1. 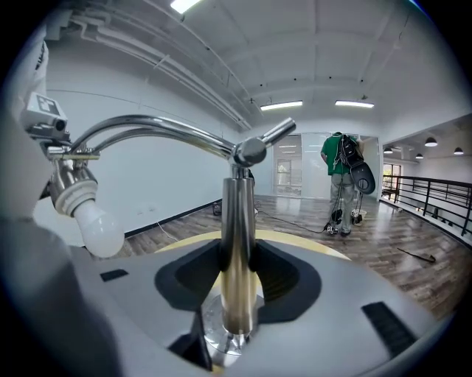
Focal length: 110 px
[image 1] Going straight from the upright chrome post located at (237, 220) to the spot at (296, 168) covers 15 feet.
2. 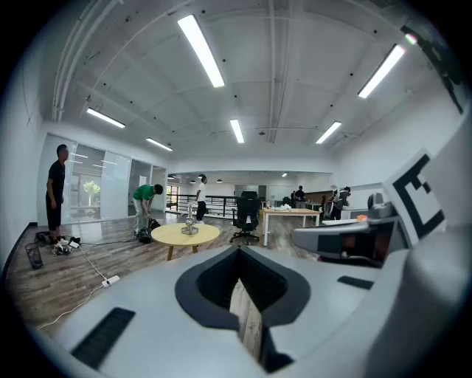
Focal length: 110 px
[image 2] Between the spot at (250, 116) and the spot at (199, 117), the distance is 6 feet.
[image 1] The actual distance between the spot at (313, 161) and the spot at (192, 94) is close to 14 feet.
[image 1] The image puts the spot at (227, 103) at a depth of 9 feet.
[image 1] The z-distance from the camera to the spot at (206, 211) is 9 feet.
